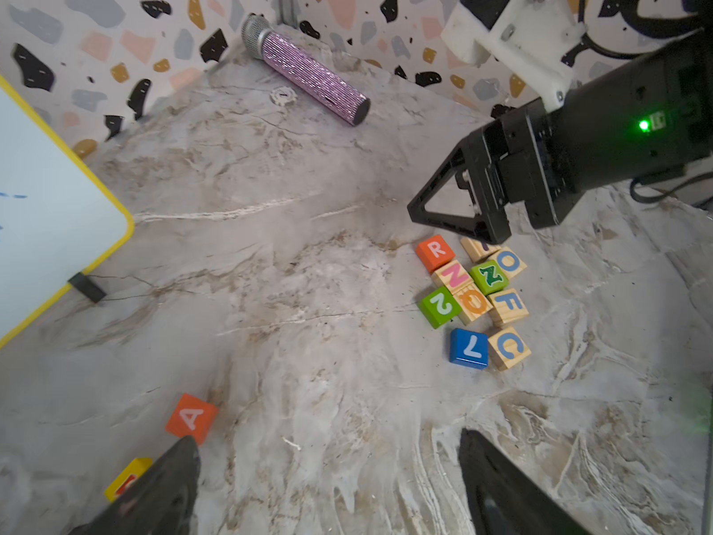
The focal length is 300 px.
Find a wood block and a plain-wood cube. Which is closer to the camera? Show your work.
Wood block: pixel (508, 310), depth ≈ 29.8 cm
Plain-wood cube: pixel (476, 253), depth ≈ 32.9 cm
Comparison: 29.8 < 32.9
Answer: wood block
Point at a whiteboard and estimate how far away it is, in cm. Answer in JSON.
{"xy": [18, 221], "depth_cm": 24.9}
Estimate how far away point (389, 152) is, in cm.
40.7
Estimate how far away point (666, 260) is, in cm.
34.7
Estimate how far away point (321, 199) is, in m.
0.369
